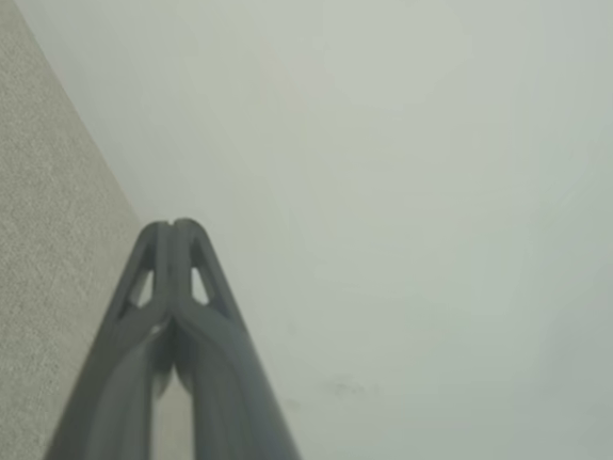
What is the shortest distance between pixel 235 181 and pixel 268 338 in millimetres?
299

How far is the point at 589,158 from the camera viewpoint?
714mm

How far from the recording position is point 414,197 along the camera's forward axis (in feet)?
2.334

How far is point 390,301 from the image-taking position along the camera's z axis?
830mm

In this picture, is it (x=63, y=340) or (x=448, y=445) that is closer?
(x=63, y=340)

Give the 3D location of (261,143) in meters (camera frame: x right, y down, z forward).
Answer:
(-0.053, -0.105, 0.628)

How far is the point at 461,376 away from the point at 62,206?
821mm

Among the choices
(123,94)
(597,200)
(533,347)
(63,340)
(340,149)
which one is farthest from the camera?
(533,347)

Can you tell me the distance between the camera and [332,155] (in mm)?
653

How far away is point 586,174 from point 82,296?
65.7 centimetres

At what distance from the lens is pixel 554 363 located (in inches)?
38.20

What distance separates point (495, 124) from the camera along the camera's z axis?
66.1 centimetres

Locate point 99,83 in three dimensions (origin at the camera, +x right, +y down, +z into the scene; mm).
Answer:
(-228, -165, 548)

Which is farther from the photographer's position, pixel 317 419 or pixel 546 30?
pixel 317 419

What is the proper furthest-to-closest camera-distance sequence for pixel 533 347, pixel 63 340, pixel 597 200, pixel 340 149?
1. pixel 533 347
2. pixel 597 200
3. pixel 340 149
4. pixel 63 340

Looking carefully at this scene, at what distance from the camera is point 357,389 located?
3.144ft

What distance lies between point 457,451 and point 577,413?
0.734 ft

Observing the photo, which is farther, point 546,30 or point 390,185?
point 390,185

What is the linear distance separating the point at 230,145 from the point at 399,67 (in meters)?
0.207

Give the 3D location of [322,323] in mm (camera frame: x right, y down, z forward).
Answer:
(23, 143, 844)

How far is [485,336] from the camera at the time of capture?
90.5cm

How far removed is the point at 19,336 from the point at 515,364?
88.8 centimetres

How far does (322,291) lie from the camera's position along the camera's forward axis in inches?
31.44
